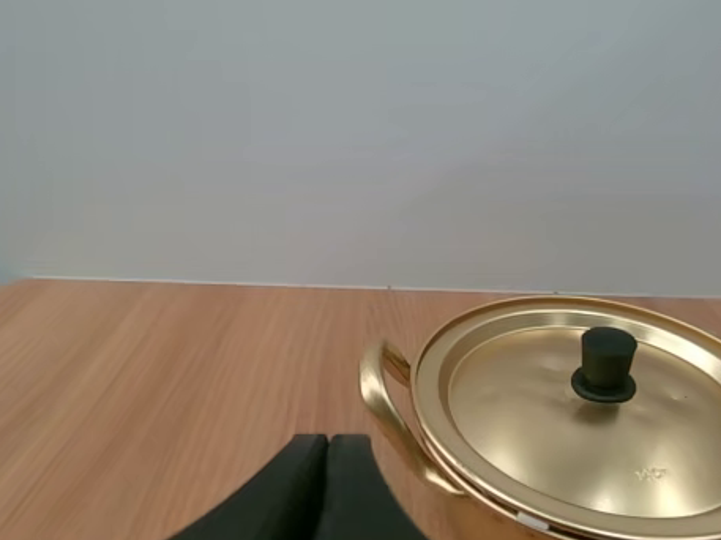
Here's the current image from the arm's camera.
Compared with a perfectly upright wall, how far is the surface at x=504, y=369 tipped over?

79 degrees

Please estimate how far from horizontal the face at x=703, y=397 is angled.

13 degrees

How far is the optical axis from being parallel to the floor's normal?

64 degrees

